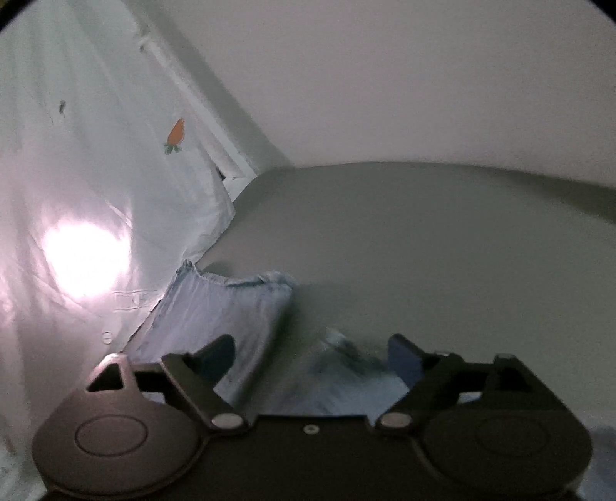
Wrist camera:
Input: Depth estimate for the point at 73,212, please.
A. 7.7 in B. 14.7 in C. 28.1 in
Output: B. 14.7 in
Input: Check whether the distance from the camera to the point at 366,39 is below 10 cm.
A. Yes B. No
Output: B. No
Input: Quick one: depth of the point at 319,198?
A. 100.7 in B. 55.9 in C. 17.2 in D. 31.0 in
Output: C. 17.2 in
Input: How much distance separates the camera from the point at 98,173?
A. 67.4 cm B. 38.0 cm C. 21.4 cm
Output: B. 38.0 cm
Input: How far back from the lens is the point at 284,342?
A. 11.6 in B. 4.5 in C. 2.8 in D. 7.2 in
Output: A. 11.6 in
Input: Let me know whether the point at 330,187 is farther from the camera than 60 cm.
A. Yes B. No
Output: B. No
